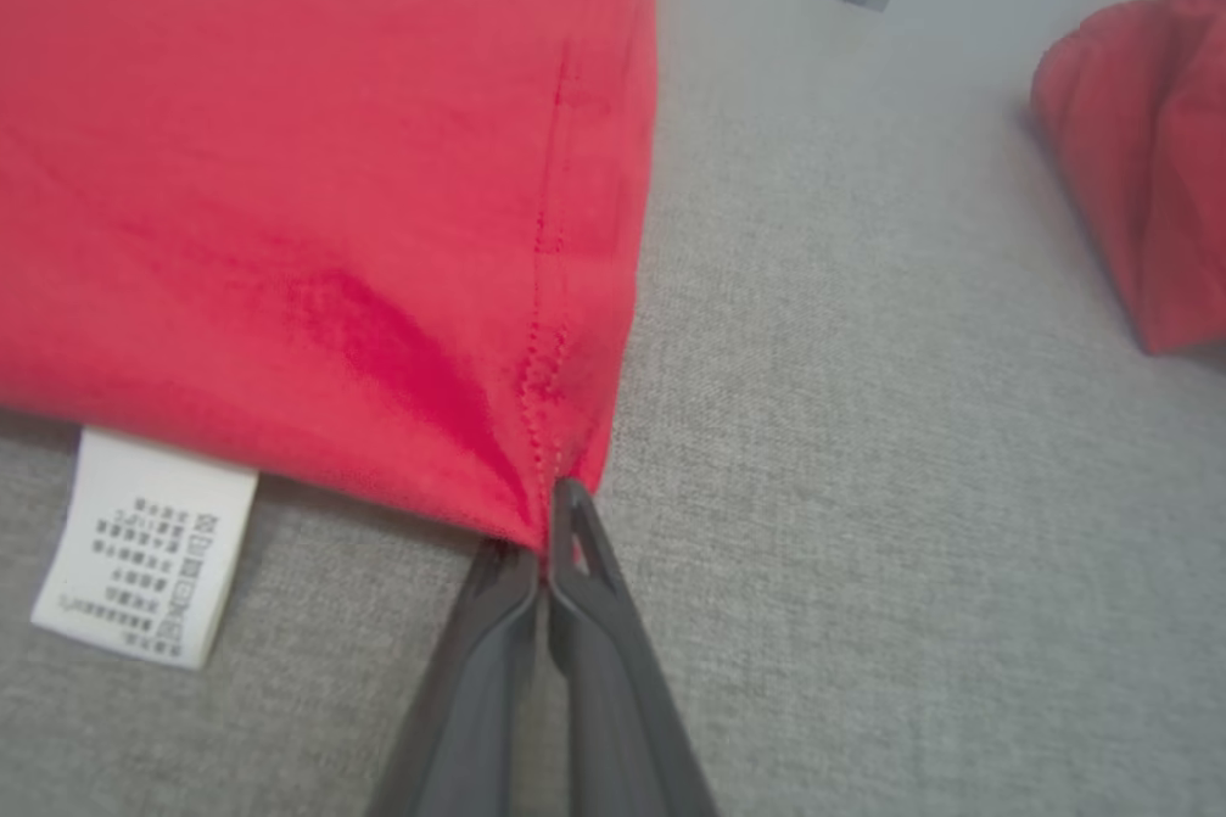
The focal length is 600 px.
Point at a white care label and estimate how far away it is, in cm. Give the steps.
Pixel: (144, 552)
Endpoints: (117, 652), (173, 450)
Size in pixels = √((173 - 117)² + (652 - 450)²) = 210 px
True size ≈ 2.9 cm
Distance = focal length · true size / size in pixels = 600 · 2.9 / 210 = 8.3 cm
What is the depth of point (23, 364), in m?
0.092
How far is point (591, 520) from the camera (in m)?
0.086
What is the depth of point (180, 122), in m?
0.131
